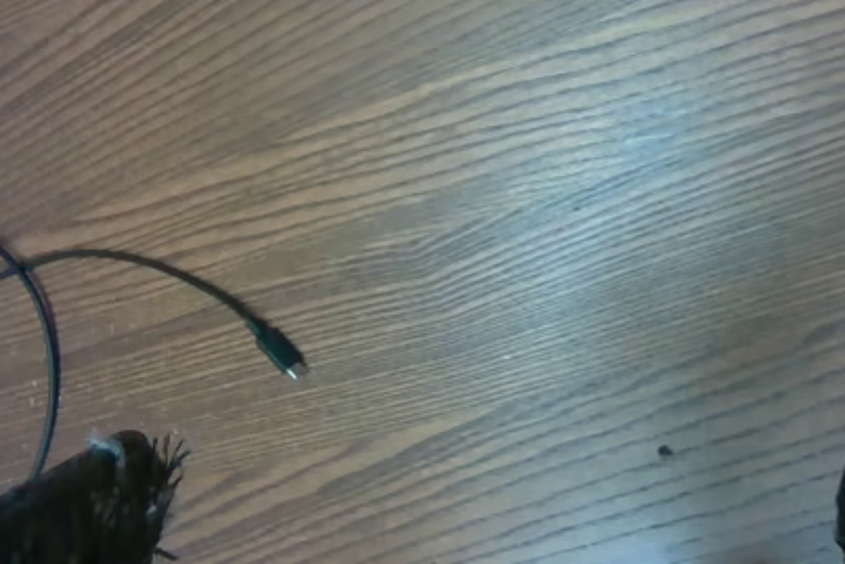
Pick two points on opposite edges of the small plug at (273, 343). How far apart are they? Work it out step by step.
True size ≈ 4.0 cm
Opposite edges: (251, 321), (302, 373)
Size in the image = √((302 − 251)² + (373 − 321)²) = 73 px
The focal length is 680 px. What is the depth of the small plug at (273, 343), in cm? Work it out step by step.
Distance from the camera = focal length × true size ÷ size in the image = 680 × 4.0 ÷ 73 = 37.3 cm
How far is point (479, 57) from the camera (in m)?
0.337
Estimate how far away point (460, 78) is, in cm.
34.0
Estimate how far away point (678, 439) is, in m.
0.318
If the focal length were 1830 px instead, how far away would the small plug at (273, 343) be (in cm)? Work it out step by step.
Distance from the camera = focal length × true size ÷ size in the image = 1830 × 4.0 ÷ 73 = 100.3 cm
